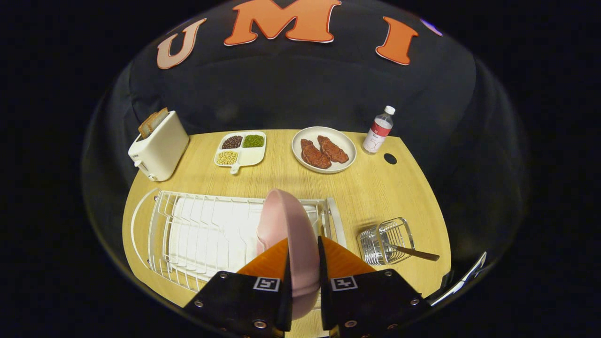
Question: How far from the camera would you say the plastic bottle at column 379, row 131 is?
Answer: ~38.5 centimetres.

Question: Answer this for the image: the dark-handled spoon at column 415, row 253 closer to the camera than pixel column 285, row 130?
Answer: Yes.

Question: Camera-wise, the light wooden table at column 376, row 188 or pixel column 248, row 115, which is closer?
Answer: The light wooden table at column 376, row 188.

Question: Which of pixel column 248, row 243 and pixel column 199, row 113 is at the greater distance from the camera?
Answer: Pixel column 199, row 113.

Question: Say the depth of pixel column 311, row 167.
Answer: ~38.3 centimetres.

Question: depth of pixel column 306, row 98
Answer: ~46.6 centimetres.

